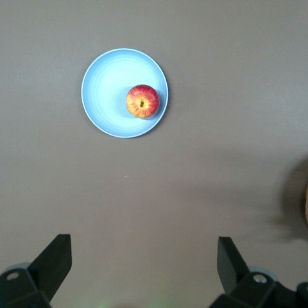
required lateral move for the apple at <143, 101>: Left
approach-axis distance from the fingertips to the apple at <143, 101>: 14.7 inches
